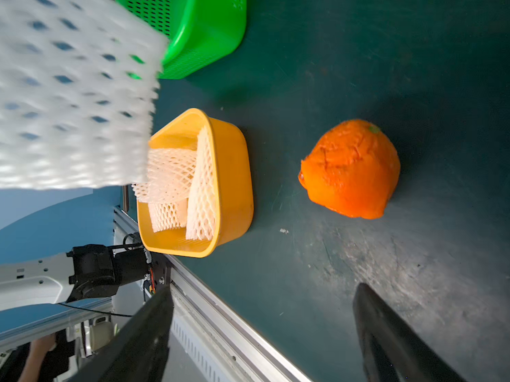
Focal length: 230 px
Q1. After a pan to centre the orange seen at (350, 168) that goes twice as far as needed, on which side of centre does the orange seen at (350, 168) end up, left or right?
A1. left

Q2. If the centre marker had to be moved to sit on the orange seen at (350, 168), should the marker go right or left?
A2. right

